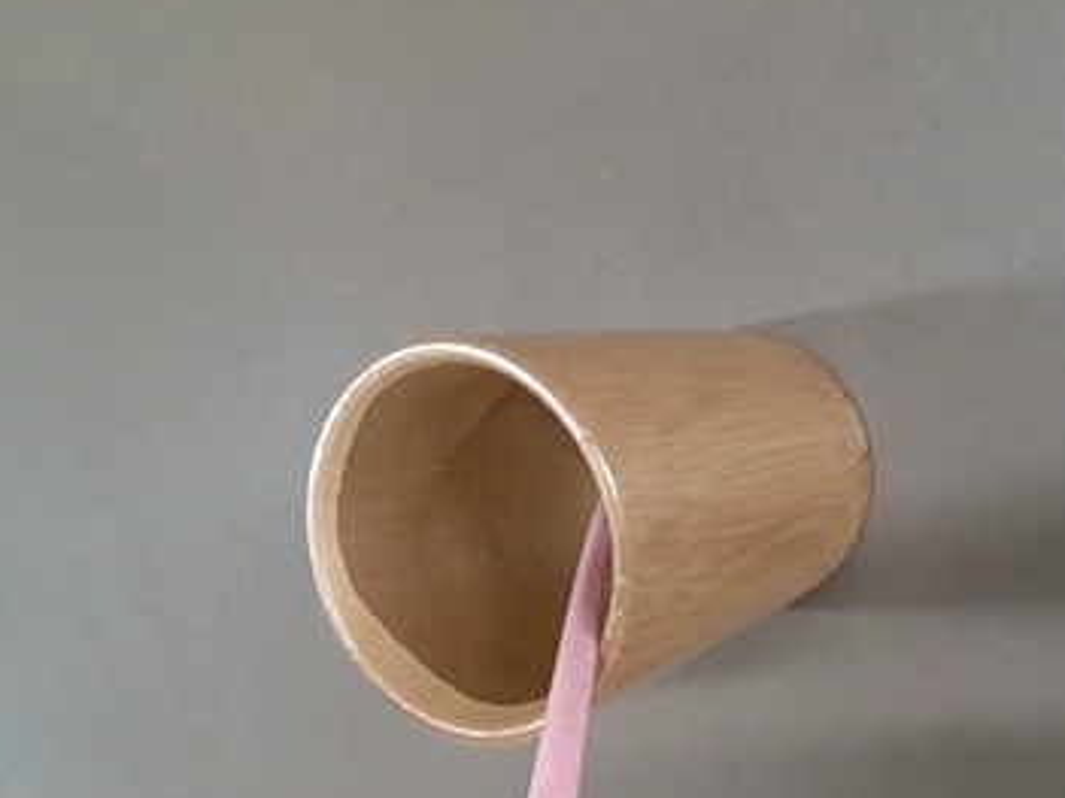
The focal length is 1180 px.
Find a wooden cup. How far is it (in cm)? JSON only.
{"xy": [690, 505], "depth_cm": 23.8}
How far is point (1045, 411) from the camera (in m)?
0.288
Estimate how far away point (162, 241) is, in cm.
44.0
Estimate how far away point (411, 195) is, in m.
0.376
